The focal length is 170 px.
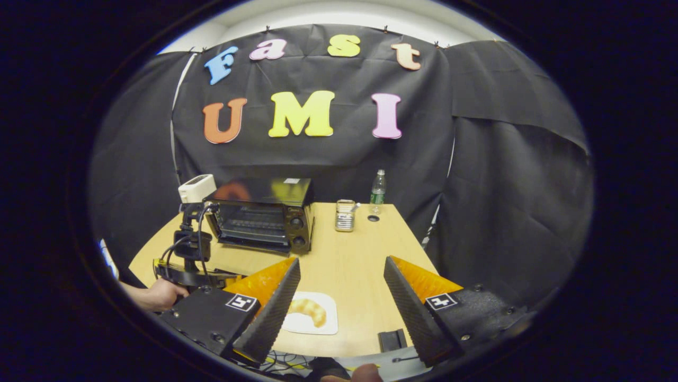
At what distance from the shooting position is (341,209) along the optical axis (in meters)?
0.677

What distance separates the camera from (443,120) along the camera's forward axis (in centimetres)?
84.4

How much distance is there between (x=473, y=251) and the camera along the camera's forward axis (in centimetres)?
67.7

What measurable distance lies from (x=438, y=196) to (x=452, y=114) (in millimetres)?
659

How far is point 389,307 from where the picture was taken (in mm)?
320

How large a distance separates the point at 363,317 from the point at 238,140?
106.3cm

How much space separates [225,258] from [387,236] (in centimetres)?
59.2

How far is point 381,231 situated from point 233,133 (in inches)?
38.11

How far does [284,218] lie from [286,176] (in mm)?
520

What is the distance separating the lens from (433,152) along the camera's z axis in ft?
2.995

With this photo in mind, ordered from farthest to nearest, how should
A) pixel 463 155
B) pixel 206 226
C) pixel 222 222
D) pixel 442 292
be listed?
pixel 463 155
pixel 206 226
pixel 222 222
pixel 442 292

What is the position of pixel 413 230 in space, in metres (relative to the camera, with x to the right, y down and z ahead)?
(0.540, 0.297, 1.142)

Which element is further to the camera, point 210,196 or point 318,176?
point 318,176

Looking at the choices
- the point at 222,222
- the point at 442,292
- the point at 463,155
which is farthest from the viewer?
the point at 463,155

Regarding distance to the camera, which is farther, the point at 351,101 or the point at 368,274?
the point at 351,101

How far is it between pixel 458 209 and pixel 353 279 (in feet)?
2.744

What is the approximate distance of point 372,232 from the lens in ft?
2.108

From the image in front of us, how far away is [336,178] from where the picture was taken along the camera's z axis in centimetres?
95.2

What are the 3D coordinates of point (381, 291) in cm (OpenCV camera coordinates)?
(11.1, 29.2, 37.5)

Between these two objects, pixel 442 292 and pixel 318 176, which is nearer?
pixel 442 292

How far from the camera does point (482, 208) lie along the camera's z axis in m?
0.662

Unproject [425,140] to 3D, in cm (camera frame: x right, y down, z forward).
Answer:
(52.4, -38.2, 90.2)

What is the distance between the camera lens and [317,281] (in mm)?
409
